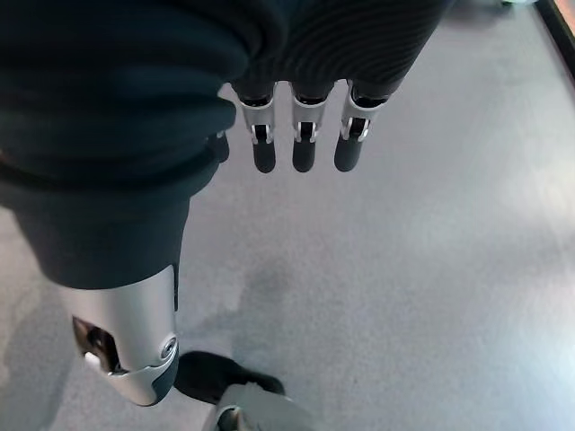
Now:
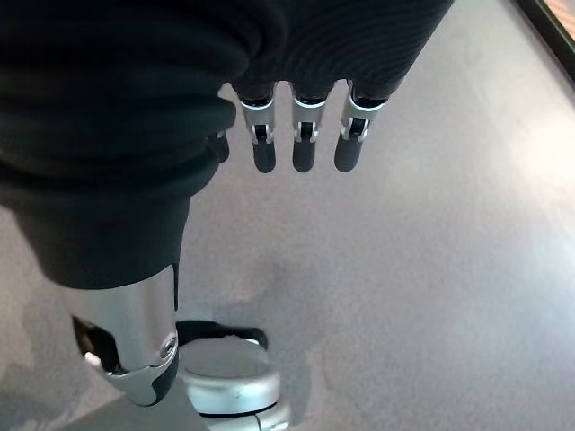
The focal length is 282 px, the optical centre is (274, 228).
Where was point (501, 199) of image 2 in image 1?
[548, 310]
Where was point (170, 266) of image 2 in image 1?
on the gripper
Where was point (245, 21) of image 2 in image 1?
on the gripper
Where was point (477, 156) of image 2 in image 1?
[531, 259]
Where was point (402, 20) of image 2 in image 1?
on the gripper
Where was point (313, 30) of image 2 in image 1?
on the gripper
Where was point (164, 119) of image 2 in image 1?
on the gripper
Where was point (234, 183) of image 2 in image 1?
[286, 221]
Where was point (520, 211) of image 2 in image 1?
[564, 327]
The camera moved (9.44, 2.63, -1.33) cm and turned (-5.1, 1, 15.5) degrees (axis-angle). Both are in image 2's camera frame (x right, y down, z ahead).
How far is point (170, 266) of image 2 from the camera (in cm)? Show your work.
Same point in image 1: it moves with the camera, so can't triangulate
Estimated depth ~ 8.8 cm
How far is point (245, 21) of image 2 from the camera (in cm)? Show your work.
Same point in image 1: it moves with the camera, so can't triangulate
Estimated depth ~ 6.0 cm
